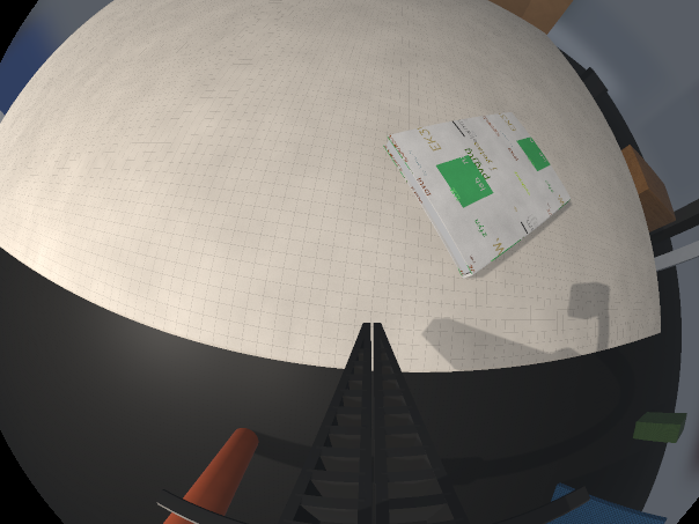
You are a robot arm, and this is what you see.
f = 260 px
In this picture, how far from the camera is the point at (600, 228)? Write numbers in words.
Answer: twenty-four centimetres
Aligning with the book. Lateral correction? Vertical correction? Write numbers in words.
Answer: right by nine centimetres / up by six centimetres
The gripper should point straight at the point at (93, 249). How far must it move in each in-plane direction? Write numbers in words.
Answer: left by twenty-three centimetres / up by four centimetres
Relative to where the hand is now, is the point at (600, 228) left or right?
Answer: right
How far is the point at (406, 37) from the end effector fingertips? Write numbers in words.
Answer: thirty-seven centimetres
